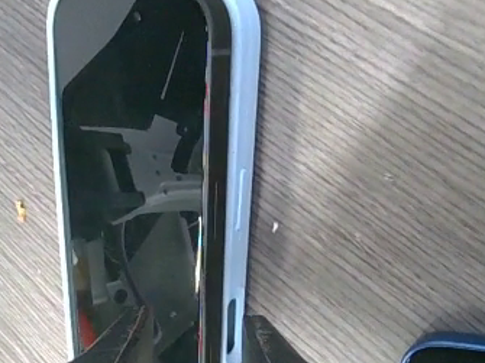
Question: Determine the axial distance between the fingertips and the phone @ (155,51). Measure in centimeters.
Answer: The axial distance from the jaws to the phone @ (155,51) is 6 cm.

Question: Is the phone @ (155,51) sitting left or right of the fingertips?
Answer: In this image, the phone @ (155,51) sits on the gripper's left.

